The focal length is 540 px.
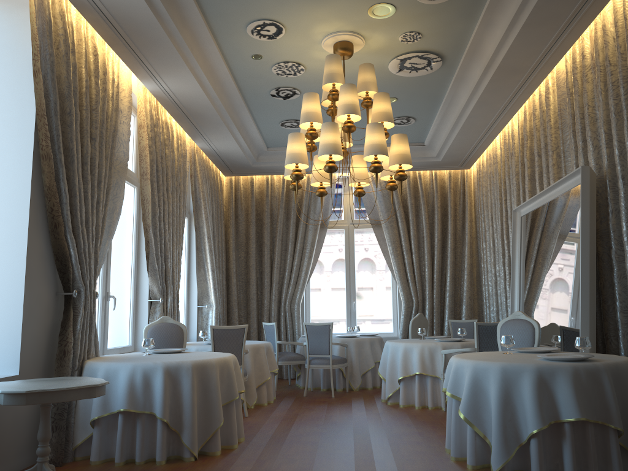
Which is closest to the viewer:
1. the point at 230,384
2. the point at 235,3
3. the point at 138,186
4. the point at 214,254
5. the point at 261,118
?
the point at 230,384

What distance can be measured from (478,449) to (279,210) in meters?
7.31

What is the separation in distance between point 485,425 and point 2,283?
13.5ft

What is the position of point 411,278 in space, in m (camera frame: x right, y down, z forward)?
(1.89, 0.82, 10.53)

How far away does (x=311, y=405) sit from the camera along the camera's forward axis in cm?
738

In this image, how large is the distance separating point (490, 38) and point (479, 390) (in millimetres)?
3905

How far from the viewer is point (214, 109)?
7.55m

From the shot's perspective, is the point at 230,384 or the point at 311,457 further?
the point at 230,384

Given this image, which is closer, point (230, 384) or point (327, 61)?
point (230, 384)

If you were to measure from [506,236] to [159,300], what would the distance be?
5.43 m

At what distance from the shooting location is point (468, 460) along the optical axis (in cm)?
429

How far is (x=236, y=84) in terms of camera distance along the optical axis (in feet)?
24.1

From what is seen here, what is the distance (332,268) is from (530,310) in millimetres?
11049

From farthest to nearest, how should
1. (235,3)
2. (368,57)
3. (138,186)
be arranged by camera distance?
(138,186)
(368,57)
(235,3)

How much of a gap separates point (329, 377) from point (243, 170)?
4341mm

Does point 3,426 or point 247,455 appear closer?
point 3,426

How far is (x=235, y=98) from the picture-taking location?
771 centimetres

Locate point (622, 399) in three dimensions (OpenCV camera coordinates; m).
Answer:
(2.32, 1.23, 4.08)

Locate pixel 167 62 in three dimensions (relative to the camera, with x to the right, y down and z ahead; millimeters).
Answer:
(-1654, -1952, 6149)

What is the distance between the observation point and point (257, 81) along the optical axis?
729 cm

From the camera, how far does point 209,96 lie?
283 inches

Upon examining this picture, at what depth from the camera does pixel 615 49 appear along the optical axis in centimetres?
531

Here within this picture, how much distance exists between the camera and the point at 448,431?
4819 mm
